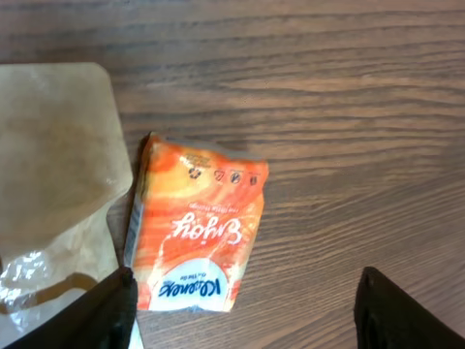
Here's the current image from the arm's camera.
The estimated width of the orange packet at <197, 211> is 0.058m.
